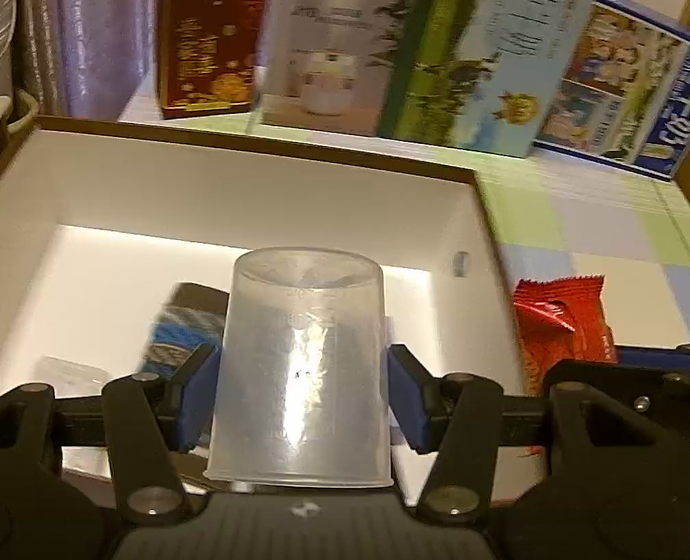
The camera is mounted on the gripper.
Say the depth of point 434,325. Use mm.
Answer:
421 mm
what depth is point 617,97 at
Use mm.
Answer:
582 mm
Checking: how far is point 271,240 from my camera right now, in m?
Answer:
0.42 m
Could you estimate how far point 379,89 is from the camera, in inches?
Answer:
21 in
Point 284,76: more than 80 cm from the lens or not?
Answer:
no
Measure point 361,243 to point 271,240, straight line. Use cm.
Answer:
7 cm
